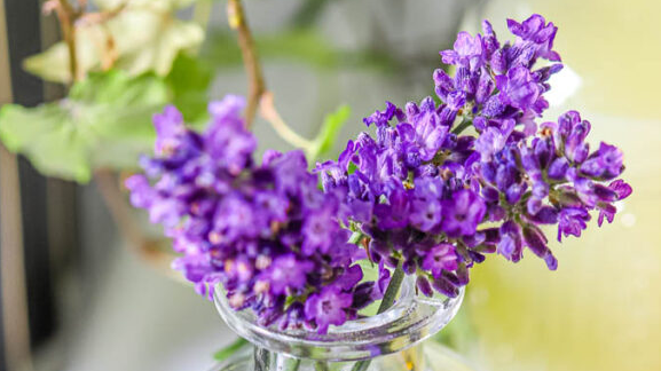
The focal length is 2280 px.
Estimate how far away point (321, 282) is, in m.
0.34
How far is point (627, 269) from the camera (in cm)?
47.1
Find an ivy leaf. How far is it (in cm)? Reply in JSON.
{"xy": [131, 24], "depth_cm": 45.0}
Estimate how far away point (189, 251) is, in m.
0.33
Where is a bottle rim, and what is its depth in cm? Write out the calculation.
Position in the image: (352, 333)
Endpoints: (235, 331), (450, 320)
Span in the image = √((450 - 235)² + (331 - 320)²) = 215 px
Physical span ≈ 3.5 cm
Depth = focal length × physical span / span in the image = 2280 × 3.5 / 215 = 37.1 cm
